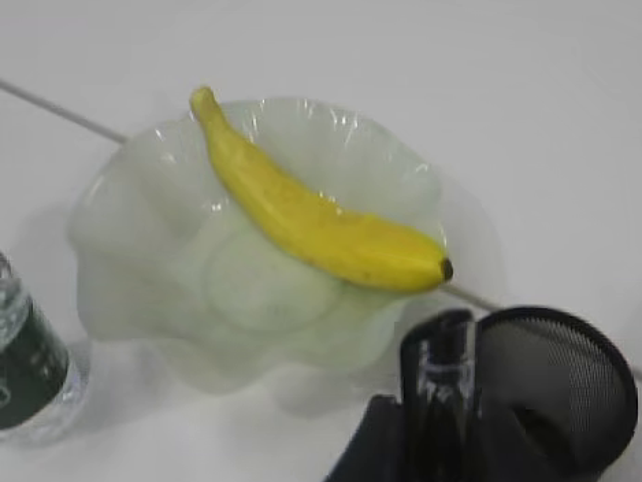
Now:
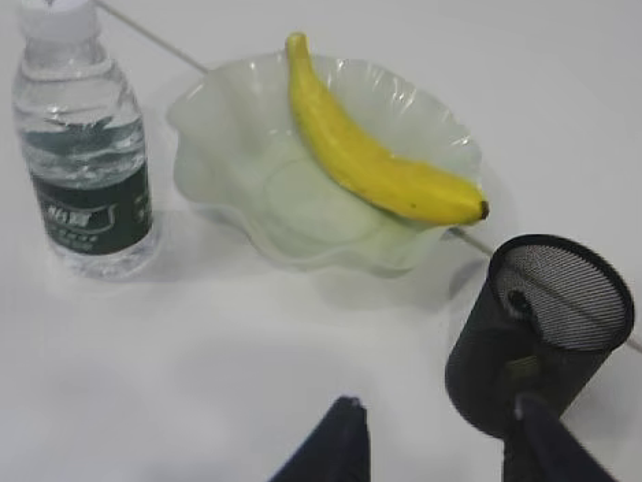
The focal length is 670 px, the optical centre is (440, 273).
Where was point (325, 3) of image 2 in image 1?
[249, 20]
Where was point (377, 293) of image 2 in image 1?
[345, 384]
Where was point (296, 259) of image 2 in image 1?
[245, 365]
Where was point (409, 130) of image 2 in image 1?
[357, 171]
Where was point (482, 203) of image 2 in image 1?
[443, 262]
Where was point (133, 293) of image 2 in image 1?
[65, 450]
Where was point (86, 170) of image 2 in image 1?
out of view
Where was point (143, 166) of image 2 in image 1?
[27, 322]
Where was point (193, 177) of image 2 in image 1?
[104, 302]
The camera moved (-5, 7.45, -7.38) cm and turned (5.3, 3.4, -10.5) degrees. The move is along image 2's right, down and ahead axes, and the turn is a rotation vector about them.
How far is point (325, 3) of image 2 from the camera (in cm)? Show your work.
Same point in image 1: (249, 20)
Lens distortion: small
Without the rotation = (249, 20) rotated by (-5.3, -3.4, 10.5) degrees = (256, 52)
Disparity in x = 256 - 325 = -69 px
Pixels from centre = 256 - 440 = -184 px
Depth = (focal length * move right - pixels from centre * move ahead) / disparity = (670 * (-5) - (-184) * (-7.38)) / (-69) = (-3350 - 1357.92) / (-69) = -4707.92 / (-69) = 68.2 cm
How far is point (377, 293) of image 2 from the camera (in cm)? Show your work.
Same point in image 1: (345, 384)
Lens distortion: small
Without the rotation = (345, 384) rotated by (-5.3, -3.4, 10.5) degrees = (277, 427)
Disparity in y = 427 - 293 = 134 px
Pixels from centre = 427 - 273 = 154 px
Depth = (focal length * move down - pixels from centre * move ahead) / disparity = (670 * 7.45 - 154 * (-7.38)) / 134 = (4991.5 - (-1136.52)) / 134 = 6128.02 / 134 = 45.7 cm
